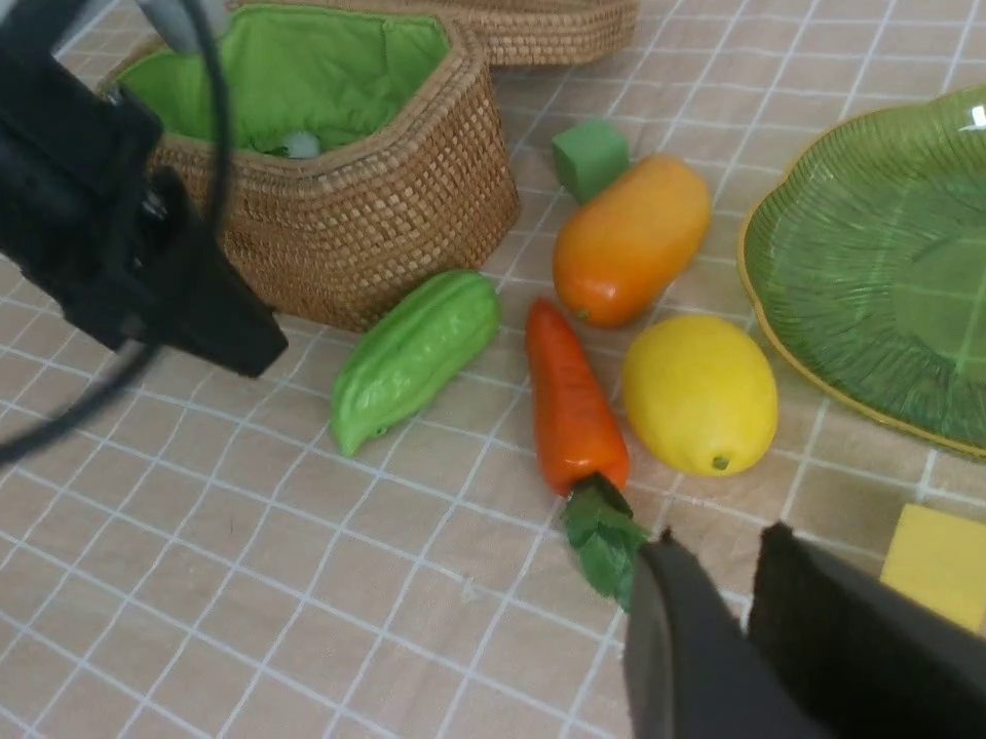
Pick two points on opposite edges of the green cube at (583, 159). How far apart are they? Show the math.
True span: about 4.6 cm
Edge pixels: (558, 179), (619, 133)
Span in pixels = sqrt((619 - 558)^2 + (179 - 133)^2) = 76 px
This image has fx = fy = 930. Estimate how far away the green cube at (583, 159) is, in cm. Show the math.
Depth = focal length * true span / span in pixels = 930 * 4.6 / 76 = 56.3 cm
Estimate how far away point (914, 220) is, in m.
0.490
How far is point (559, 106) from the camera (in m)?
0.656
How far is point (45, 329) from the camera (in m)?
0.689
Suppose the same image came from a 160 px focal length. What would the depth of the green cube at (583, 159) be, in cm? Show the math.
Depth = focal length * true span / span in pixels = 160 * 4.6 / 76 = 9.7 cm
